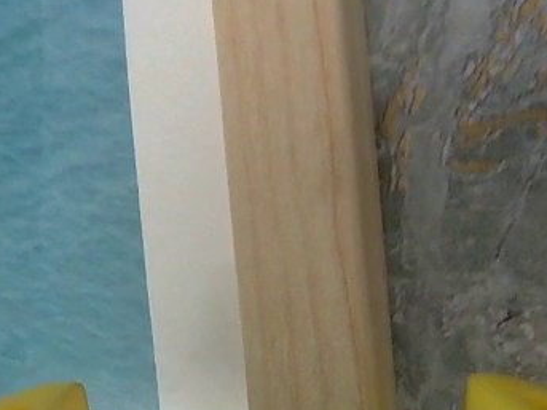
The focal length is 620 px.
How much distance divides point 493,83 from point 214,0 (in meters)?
0.05

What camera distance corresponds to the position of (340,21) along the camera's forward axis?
0.308 feet

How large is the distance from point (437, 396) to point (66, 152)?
0.09 metres

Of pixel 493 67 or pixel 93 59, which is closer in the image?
pixel 493 67

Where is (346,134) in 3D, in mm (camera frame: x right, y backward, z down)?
(11, -95, -11)

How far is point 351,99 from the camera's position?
0.312 ft

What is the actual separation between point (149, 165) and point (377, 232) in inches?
1.83

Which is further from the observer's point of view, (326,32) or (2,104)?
(2,104)

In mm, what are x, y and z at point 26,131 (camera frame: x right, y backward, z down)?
(-52, -130, -15)

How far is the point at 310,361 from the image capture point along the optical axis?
10.1cm

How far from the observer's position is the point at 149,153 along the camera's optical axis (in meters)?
0.12

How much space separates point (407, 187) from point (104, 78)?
62mm

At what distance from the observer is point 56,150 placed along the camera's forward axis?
0.418 ft

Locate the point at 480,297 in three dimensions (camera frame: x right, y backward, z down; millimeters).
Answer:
(33, -101, 15)

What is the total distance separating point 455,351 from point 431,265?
0.01 m

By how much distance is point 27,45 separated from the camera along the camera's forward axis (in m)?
0.13

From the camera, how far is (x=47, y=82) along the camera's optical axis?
0.415ft

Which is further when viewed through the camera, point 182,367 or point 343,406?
point 182,367

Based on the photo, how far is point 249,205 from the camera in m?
0.10

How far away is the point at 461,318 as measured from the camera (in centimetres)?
10.2

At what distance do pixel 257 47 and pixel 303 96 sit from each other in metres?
0.01
